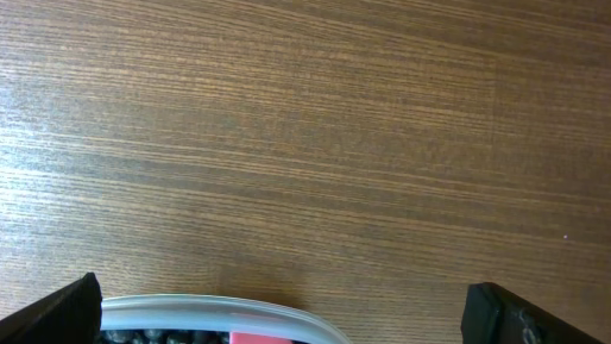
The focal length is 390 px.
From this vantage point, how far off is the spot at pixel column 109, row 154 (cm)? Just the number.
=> 23.3
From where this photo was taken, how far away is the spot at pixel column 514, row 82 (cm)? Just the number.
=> 26.2
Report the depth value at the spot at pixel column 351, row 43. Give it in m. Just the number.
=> 0.251
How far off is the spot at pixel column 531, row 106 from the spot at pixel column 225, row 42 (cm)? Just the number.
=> 20.8
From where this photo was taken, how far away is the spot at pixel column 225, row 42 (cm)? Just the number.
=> 24.3
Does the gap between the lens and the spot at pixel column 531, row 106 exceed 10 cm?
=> Yes
